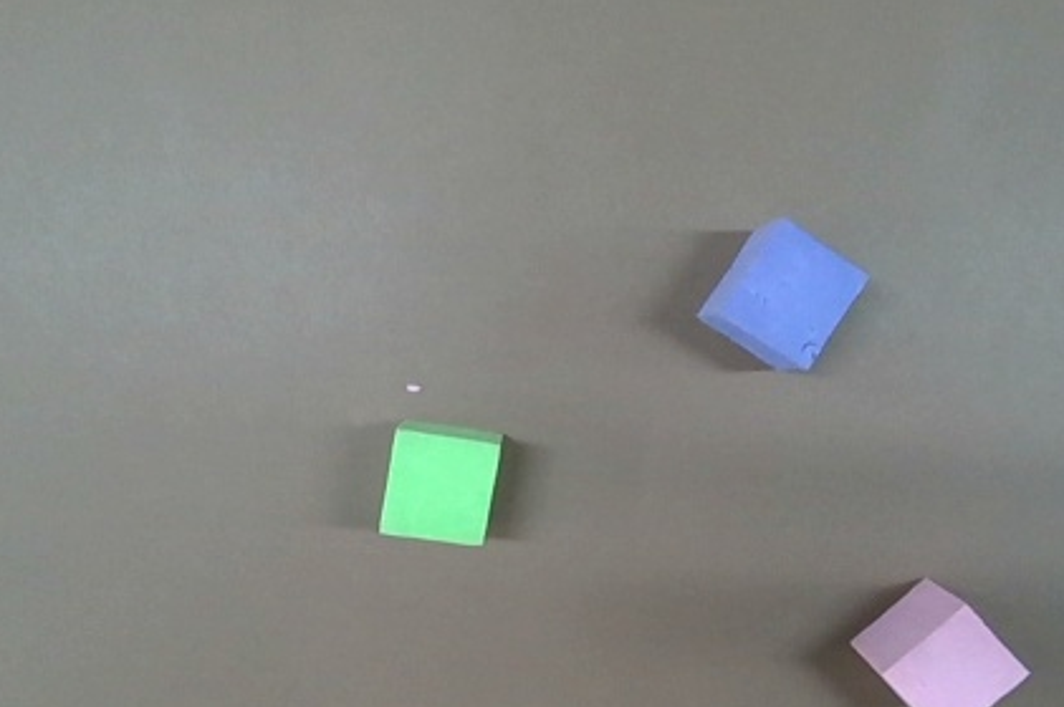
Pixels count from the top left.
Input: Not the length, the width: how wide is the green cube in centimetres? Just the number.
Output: 5.6
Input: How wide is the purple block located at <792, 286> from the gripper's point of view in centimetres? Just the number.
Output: 6.6
